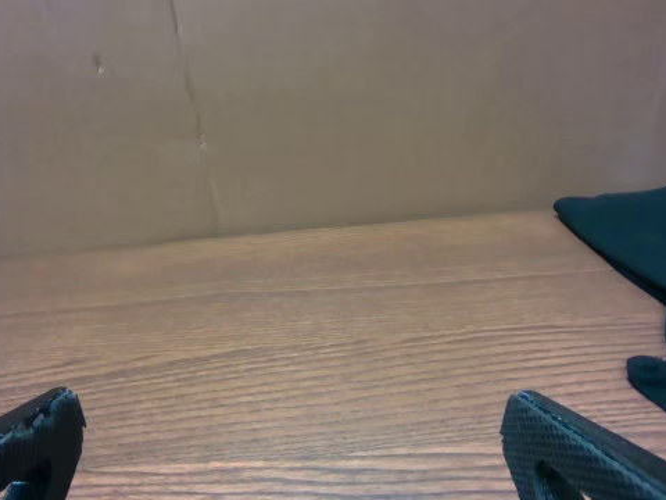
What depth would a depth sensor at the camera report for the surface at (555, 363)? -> Depth: 37.3 centimeters.
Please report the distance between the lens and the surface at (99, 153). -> About 55.9 centimeters.
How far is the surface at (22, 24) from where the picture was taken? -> About 47.7 centimeters.
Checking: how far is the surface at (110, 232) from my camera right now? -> Approximately 61.6 centimeters.
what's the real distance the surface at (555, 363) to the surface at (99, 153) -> Just about 55.9 centimeters.
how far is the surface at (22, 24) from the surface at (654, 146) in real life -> Just about 81.1 centimeters.
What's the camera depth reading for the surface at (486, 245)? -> About 56.2 centimeters.
